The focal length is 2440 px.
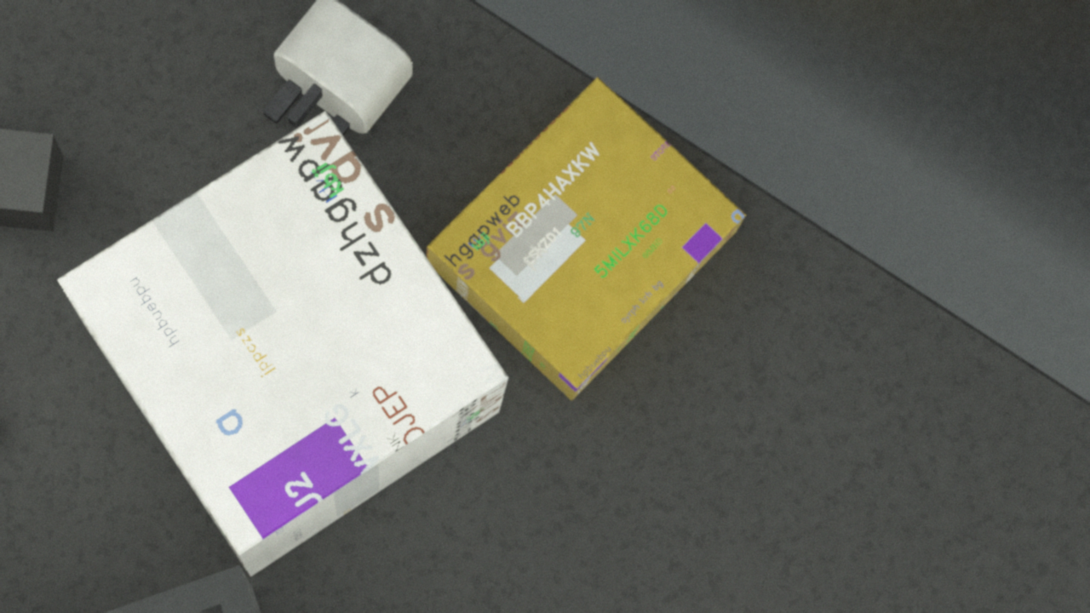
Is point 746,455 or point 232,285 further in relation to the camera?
point 746,455

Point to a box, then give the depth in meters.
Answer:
(584, 237), 0.869 meters

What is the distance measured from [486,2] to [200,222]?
0.259 m

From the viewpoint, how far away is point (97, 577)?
85.9cm

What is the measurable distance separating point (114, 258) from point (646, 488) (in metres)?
0.209

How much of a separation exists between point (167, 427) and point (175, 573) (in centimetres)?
8.2

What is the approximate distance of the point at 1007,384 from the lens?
2.936ft

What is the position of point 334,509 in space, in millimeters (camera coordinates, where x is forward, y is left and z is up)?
(839, 72, -70)

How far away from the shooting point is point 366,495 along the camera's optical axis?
86.1 cm

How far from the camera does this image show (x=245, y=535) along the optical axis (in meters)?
0.795

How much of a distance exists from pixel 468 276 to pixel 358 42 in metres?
0.093

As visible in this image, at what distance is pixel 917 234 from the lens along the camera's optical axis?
38.12 inches

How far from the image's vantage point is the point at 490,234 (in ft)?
2.843

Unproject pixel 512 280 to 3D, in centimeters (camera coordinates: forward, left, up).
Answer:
(86.4, 1.2, 0.9)

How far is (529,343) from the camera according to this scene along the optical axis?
2.823ft

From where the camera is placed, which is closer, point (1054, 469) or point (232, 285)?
point (232, 285)

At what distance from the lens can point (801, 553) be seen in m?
0.877
